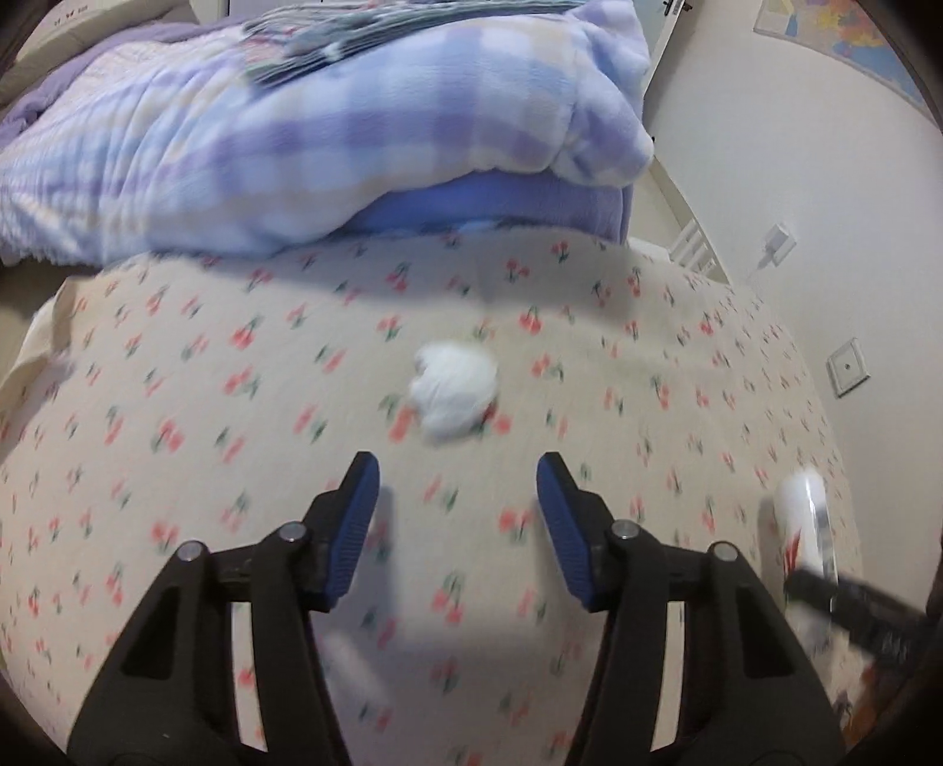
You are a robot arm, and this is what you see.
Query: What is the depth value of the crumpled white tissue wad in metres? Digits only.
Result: 0.147
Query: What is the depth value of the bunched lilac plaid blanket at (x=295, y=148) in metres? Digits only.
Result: 0.128
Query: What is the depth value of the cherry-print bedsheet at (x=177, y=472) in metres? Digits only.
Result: 0.120
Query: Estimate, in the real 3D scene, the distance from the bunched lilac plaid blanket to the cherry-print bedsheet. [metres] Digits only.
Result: 0.153
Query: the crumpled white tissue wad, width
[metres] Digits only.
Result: 0.038
